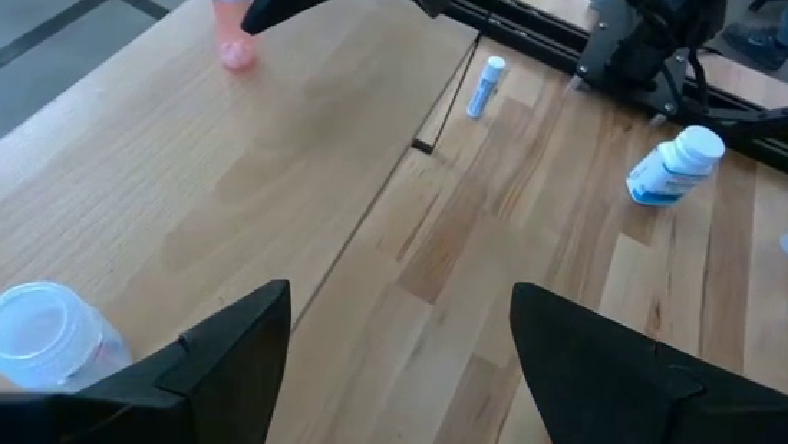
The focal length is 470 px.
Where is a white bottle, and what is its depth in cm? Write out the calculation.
Position in the image: (678, 164)
Endpoints: (659, 146), (691, 188)
Size in pixels = sqrt((691 - 659)^2 + (188 - 146)^2) = 53 px
Actual size: about 5.2 cm
Distance from the camera = focal length * actual size / size in pixels = 470 * 5.2 / 53 = 46.1 cm
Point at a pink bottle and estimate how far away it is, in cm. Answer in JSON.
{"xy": [236, 45], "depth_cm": 29.7}
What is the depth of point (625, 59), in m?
0.55
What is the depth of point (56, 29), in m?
1.66
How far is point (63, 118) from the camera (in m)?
0.27
